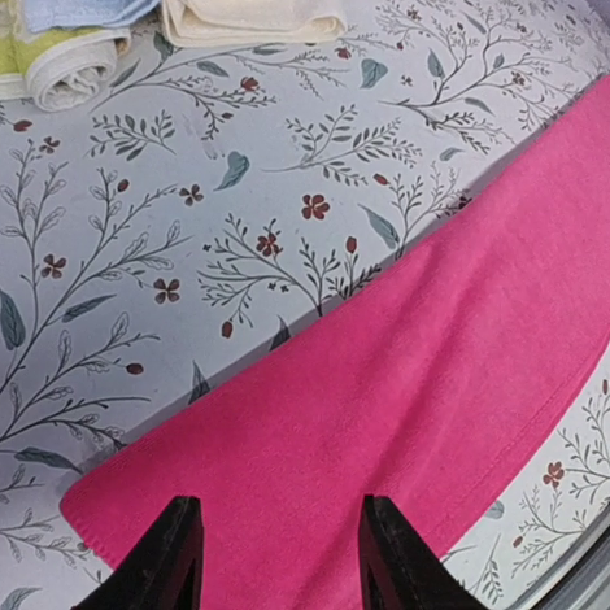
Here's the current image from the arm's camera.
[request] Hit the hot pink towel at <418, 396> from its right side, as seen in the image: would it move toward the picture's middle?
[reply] yes
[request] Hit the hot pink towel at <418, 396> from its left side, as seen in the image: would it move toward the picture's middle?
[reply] no
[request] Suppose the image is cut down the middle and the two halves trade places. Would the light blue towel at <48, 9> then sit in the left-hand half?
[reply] no
